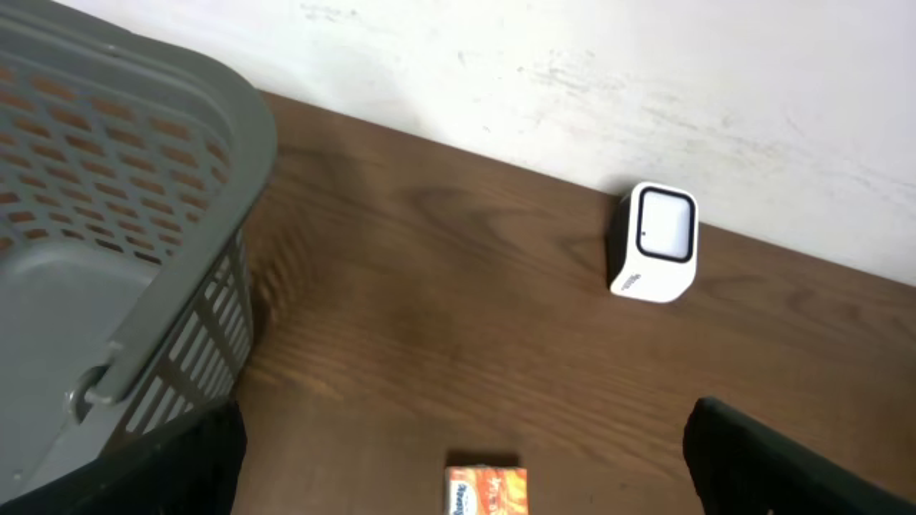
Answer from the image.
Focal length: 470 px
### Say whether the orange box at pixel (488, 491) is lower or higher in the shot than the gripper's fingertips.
In the shot, the orange box at pixel (488, 491) appears lower than the gripper's fingertips.

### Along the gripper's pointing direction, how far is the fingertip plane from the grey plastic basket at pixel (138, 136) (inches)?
Roughly 9.6in.

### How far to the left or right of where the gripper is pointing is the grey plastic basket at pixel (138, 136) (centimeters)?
From here, 21.9cm to the left.

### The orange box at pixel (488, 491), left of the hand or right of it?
The answer is right.

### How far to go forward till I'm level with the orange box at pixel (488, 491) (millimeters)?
203mm forward.

